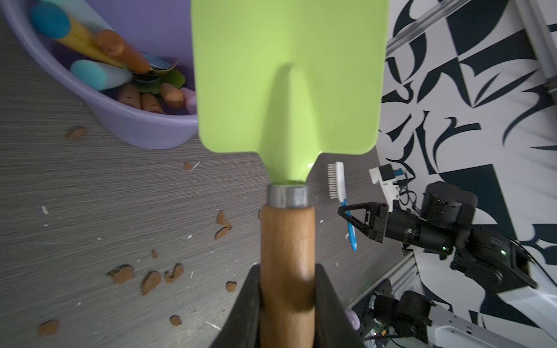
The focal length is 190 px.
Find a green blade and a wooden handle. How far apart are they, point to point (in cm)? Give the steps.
Green blade: pixel (289, 58), depth: about 6.8 cm
Wooden handle: pixel (287, 318), depth: about 6.6 cm
Difference in the image plane: about 8.4 cm
Depth difference = 6.8 - 6.6 = 0.2 cm
Straight-line distance = sqrt(difference in the image plane^2 + depth difference^2) = sqrt(8.4^2 + 0.2^2) = 8.4 cm
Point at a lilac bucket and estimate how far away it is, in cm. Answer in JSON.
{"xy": [151, 24], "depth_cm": 28.4}
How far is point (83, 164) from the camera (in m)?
0.27
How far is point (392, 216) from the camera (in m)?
0.38
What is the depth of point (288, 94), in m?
0.07
